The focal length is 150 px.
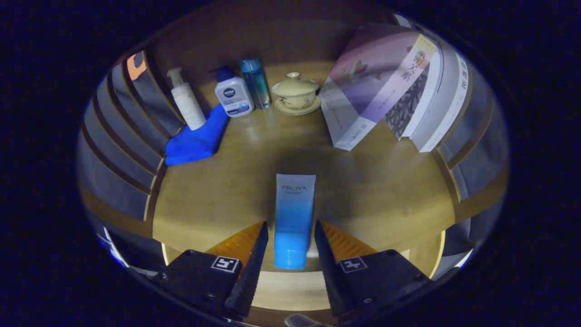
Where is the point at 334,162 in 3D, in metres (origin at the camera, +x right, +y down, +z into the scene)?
(0.053, -0.005, 0.190)

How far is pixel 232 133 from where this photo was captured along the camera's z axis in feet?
0.829

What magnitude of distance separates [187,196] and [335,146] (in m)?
0.244

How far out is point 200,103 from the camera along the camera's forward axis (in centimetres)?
26.3

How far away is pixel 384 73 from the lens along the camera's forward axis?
9.5 cm

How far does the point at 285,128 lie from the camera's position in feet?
0.793

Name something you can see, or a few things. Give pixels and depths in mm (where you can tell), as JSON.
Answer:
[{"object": "tall clear blue bottle", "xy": [255, 81]}, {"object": "wooden worktop", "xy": [385, 195], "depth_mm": 152}, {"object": "saucer", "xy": [292, 112], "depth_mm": 246}, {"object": "white pump bottle", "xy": [186, 98], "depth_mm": 201}, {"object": "dark blue cap", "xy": [224, 74], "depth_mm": 182}, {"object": "folded blue cloth", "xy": [197, 136], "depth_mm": 237}]

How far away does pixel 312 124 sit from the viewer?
9.44 inches

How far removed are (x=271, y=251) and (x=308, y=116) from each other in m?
0.248

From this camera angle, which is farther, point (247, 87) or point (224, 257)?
point (247, 87)

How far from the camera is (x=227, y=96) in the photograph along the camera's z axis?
221 millimetres

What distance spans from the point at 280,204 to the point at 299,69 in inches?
10.63

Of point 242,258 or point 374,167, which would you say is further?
point 374,167

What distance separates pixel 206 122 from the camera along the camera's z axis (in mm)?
266

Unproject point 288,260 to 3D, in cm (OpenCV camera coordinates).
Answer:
(-0.5, 9.5, 10.1)

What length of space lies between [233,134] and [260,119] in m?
0.063

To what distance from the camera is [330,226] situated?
119mm
